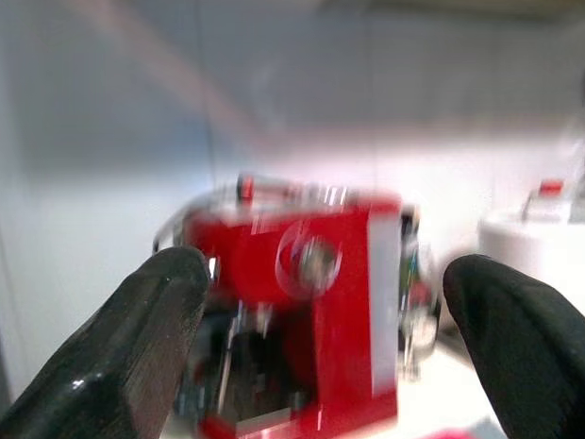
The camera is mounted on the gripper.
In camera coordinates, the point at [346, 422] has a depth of eighteen inches.
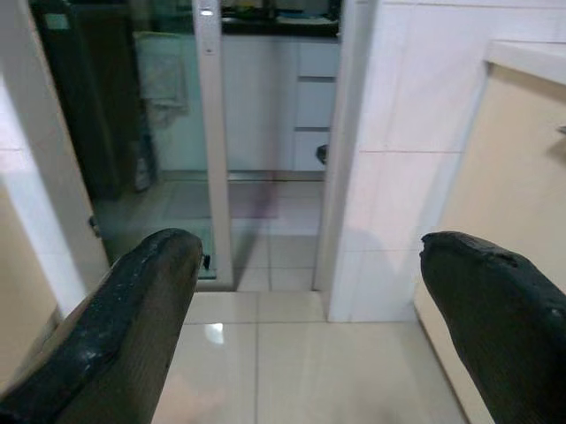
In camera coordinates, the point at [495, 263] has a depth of three inches.
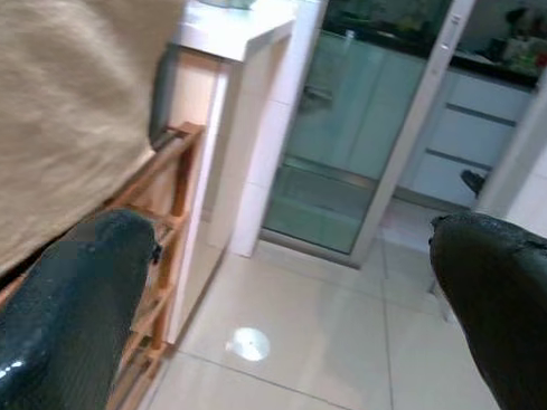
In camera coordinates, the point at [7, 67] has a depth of eleven inches.
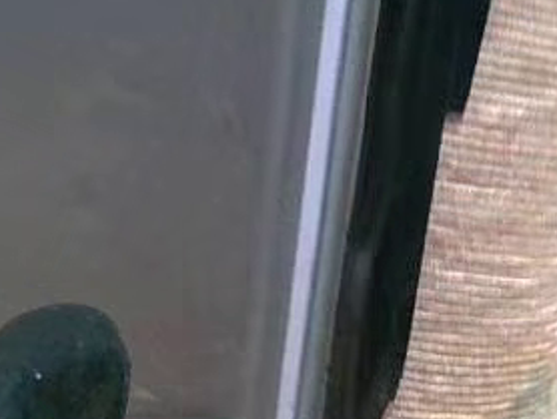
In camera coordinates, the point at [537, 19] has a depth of four inches.
